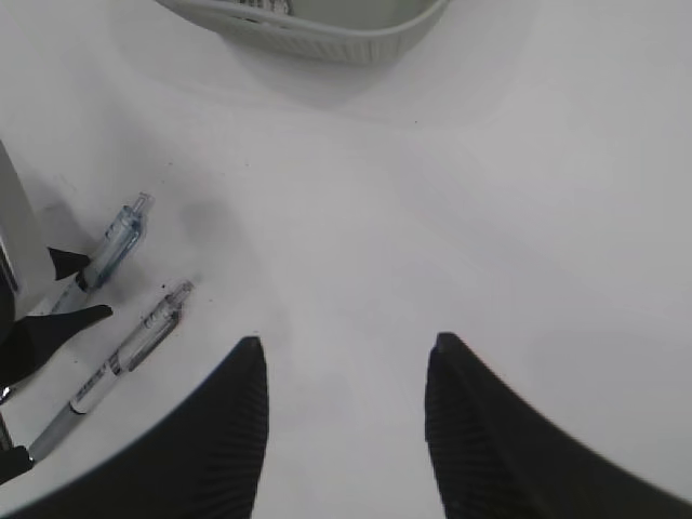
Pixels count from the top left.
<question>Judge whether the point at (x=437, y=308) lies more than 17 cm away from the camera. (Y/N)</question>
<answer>Y</answer>
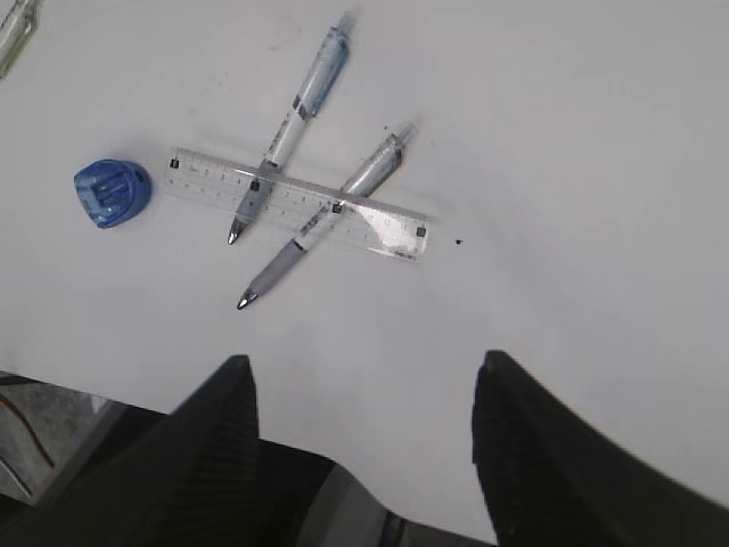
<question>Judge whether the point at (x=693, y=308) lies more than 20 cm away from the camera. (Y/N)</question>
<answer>Y</answer>
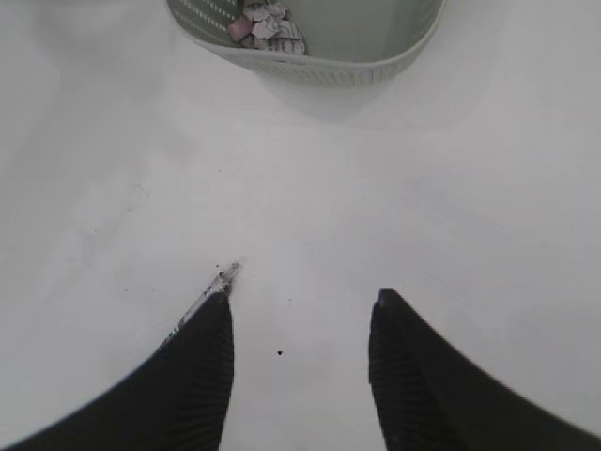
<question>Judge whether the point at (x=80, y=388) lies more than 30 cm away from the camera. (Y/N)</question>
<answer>Y</answer>
